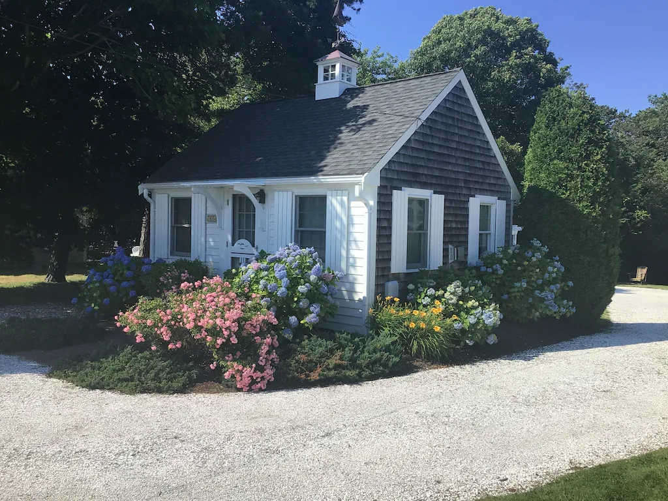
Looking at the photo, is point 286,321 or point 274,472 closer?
point 274,472

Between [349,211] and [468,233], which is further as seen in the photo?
[468,233]

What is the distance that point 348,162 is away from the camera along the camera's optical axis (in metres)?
9.66

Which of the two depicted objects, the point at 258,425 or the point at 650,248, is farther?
the point at 650,248

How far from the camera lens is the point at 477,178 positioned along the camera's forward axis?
1217 centimetres

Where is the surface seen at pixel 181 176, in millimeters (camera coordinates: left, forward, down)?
(3371, 12578, -1639)

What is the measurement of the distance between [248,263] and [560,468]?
23.9 ft

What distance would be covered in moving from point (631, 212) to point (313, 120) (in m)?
22.7

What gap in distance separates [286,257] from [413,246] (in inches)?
114

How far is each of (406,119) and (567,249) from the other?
450cm

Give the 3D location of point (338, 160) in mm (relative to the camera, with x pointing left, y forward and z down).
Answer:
(-85, 9906, -1563)

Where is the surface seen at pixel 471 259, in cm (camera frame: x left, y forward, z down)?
(-289, 1198, 20)

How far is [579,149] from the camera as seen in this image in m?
11.7

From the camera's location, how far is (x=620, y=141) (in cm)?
2886

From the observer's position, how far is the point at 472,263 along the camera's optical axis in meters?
11.9

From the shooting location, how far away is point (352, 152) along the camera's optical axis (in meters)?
10.0

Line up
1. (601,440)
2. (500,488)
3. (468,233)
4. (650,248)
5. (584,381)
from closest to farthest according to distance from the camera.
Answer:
(500,488) → (601,440) → (584,381) → (468,233) → (650,248)

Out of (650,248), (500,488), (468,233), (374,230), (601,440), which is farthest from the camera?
(650,248)

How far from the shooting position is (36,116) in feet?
44.4

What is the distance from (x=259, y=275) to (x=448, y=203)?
14.9 feet

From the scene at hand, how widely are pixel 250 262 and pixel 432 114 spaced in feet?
14.8

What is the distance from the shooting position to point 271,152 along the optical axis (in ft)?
38.2

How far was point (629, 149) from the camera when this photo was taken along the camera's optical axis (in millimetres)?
30438
